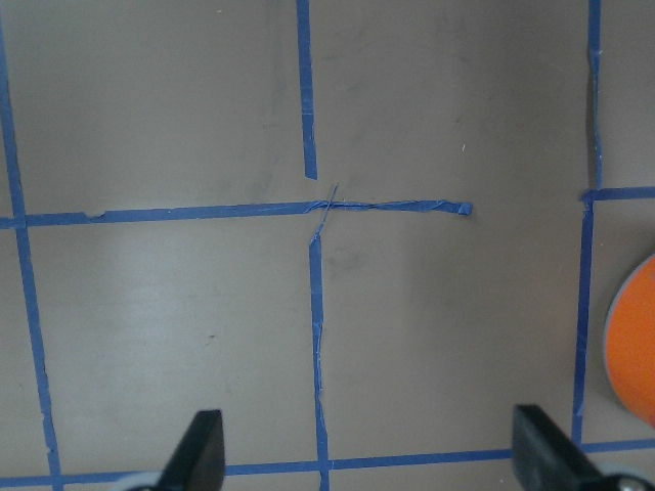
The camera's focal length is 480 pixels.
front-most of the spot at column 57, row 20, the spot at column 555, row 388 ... the spot at column 57, row 20
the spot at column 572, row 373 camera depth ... 42.9 centimetres
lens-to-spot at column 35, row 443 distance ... 42.1 centimetres
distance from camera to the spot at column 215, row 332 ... 41.1 centimetres
